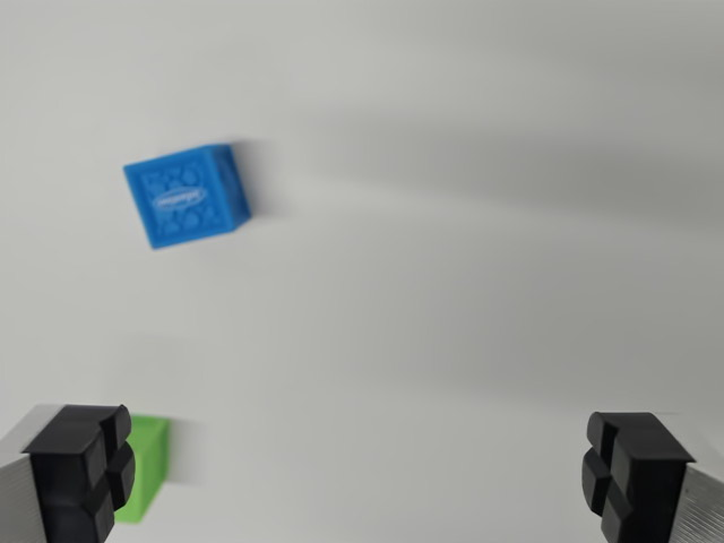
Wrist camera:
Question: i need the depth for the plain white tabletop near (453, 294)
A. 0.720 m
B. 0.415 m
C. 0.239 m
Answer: B

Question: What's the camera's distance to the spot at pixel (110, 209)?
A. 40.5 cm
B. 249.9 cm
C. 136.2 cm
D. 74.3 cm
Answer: A

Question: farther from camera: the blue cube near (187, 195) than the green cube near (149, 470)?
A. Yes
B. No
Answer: B

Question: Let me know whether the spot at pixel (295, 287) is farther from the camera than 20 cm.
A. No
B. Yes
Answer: B

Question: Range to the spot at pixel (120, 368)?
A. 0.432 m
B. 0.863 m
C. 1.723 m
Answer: A

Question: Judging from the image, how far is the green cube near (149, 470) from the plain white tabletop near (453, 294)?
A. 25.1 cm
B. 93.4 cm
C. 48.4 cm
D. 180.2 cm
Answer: A

